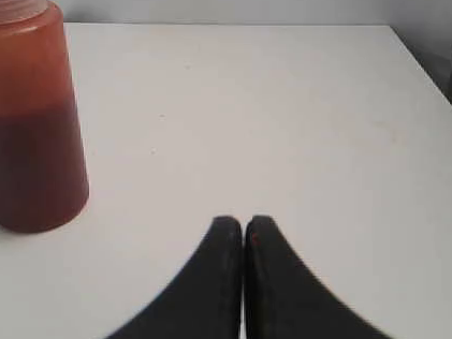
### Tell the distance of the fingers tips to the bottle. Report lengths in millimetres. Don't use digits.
two hundred twenty-six millimetres

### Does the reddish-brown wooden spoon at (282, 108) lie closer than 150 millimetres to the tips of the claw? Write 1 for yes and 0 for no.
not found

